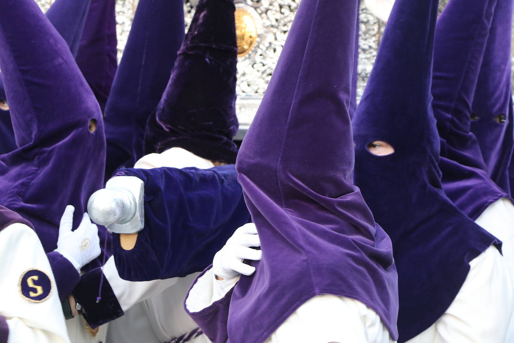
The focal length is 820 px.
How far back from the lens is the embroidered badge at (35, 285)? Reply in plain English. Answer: In camera coordinates, the embroidered badge at (35, 285) has a depth of 164 centimeters.
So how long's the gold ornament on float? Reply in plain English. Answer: In the real world, the longest dimension of the gold ornament on float is about 16 centimeters.
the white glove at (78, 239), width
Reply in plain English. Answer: A gripper closing on the white glove at (78, 239) needs an opening of about 11 centimeters.
